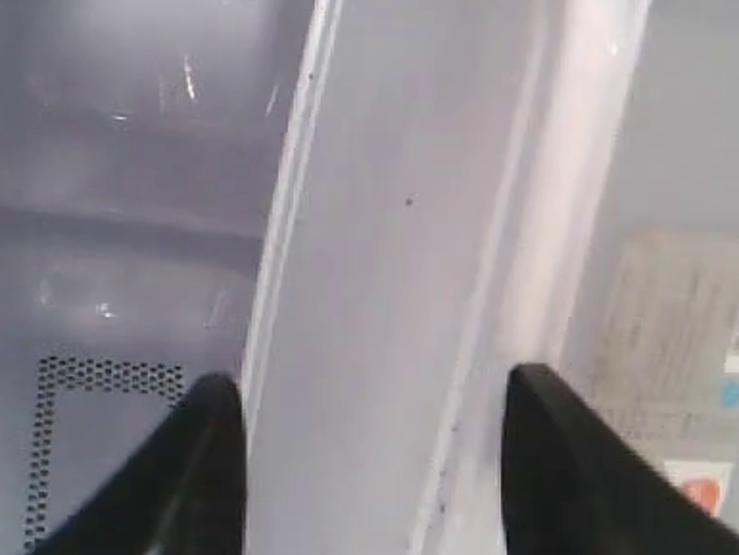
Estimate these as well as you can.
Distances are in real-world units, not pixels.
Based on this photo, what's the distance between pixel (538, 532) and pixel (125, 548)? 4 centimeters
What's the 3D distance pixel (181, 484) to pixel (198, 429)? 1 centimeter
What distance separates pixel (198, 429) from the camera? 10 centimeters
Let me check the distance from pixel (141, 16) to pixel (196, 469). 31 centimeters
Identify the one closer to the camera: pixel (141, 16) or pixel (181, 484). pixel (181, 484)
